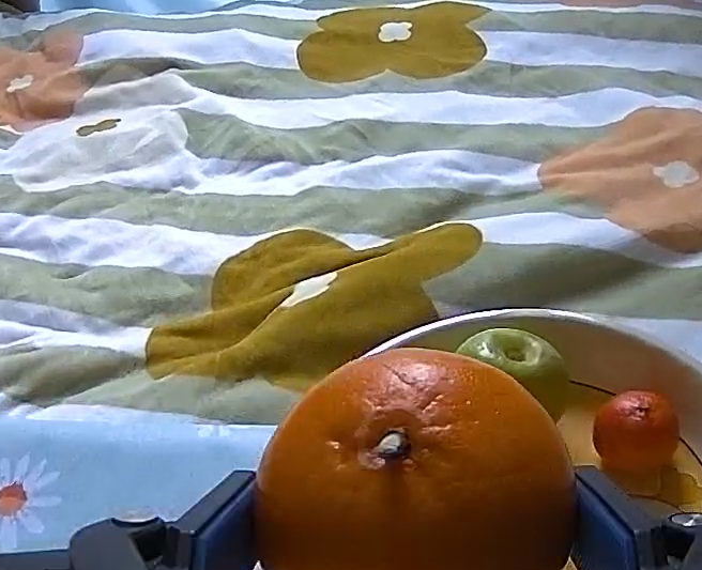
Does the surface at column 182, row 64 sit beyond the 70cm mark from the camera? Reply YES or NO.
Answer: YES
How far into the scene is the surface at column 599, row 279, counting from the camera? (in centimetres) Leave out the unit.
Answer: 68.3
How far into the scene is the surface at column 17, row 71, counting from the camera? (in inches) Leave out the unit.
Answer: 46.4
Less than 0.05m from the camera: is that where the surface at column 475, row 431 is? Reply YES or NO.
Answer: NO
